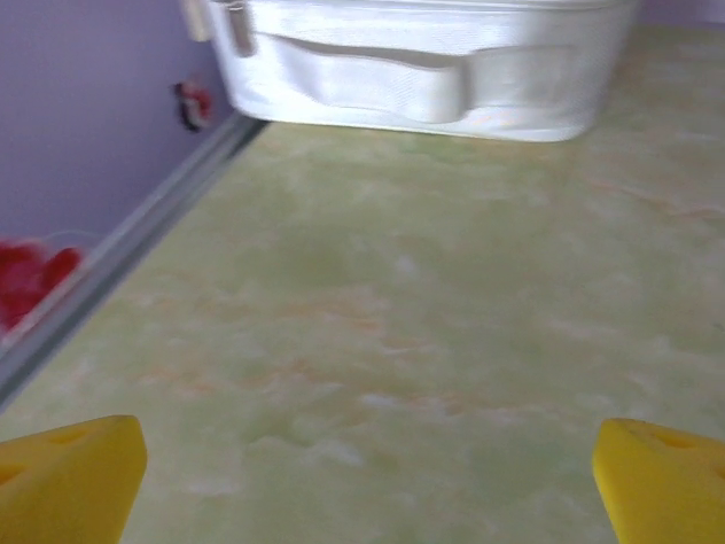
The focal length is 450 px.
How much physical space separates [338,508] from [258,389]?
0.058m

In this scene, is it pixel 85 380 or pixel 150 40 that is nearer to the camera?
pixel 85 380

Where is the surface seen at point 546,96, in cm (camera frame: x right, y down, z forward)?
(10.3, -9.8, 25.0)

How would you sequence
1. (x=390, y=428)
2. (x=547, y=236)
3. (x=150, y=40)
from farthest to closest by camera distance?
(x=150, y=40) > (x=547, y=236) > (x=390, y=428)

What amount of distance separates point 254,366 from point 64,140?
7.27 inches

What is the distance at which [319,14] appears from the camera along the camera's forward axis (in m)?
0.241

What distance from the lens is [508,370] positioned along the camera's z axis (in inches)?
7.39

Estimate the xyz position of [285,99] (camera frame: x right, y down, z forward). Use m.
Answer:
(-0.050, -0.111, 0.288)

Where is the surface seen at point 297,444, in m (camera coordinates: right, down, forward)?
(-0.025, 0.067, 0.174)

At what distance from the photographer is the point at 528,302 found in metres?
0.207

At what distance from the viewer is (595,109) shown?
0.270 metres

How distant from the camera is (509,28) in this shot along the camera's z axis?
0.222 metres

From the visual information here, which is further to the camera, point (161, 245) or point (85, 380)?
point (161, 245)

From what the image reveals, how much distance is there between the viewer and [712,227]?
0.228 meters

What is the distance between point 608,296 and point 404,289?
0.308ft

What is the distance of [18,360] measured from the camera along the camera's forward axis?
0.228m

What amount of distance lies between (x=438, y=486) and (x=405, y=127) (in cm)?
20.4

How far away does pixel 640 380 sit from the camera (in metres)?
0.181

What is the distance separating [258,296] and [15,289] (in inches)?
6.11

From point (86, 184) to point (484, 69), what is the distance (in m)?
0.248

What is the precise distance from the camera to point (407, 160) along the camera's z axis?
27.6 cm

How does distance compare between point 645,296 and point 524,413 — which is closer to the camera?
point 524,413

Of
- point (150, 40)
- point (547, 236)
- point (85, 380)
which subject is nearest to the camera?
point (85, 380)
